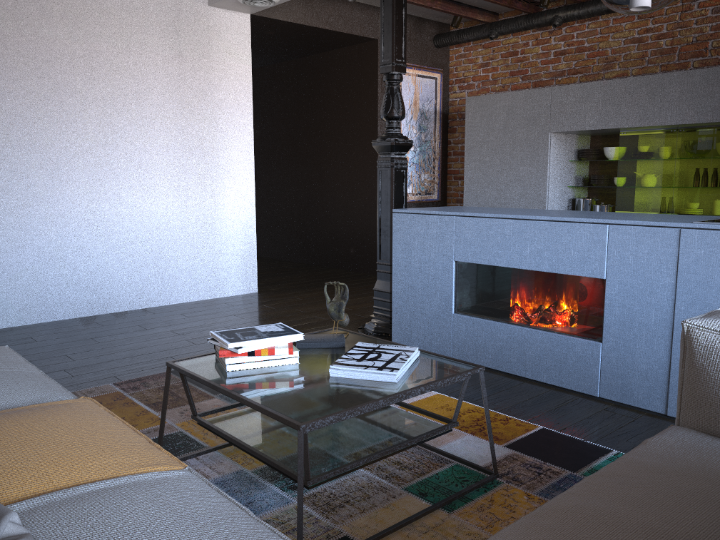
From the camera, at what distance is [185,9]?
5037 mm

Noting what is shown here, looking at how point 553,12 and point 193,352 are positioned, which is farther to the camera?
point 553,12

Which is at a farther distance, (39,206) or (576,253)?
(39,206)

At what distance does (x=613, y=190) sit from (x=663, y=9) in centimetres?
158

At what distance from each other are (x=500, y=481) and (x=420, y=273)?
1.72 meters

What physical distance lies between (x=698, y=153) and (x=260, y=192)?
5.15 metres

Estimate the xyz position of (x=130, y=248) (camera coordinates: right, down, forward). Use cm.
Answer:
(-179, -17, 494)

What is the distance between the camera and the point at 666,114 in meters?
4.80

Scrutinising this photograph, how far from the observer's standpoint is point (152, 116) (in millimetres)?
4946

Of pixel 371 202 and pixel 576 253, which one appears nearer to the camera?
pixel 576 253

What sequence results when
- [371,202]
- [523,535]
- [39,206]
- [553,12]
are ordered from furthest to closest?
[371,202], [553,12], [39,206], [523,535]

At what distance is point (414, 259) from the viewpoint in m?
3.73

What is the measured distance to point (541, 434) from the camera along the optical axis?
99.4 inches

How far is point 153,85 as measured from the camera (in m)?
4.92

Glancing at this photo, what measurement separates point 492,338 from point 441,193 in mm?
4149

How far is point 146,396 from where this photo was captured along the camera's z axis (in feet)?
9.79

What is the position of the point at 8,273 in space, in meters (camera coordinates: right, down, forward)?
(-2.44, 0.02, 4.38)

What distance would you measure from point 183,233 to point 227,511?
13.8 ft

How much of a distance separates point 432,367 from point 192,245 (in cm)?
364

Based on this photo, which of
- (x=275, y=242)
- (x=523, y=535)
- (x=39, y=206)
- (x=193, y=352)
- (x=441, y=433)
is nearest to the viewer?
(x=523, y=535)

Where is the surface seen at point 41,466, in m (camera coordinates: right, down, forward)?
(-0.69, 0.42, 1.37)

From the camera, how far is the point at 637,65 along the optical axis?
5620 mm

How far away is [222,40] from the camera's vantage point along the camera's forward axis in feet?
17.3
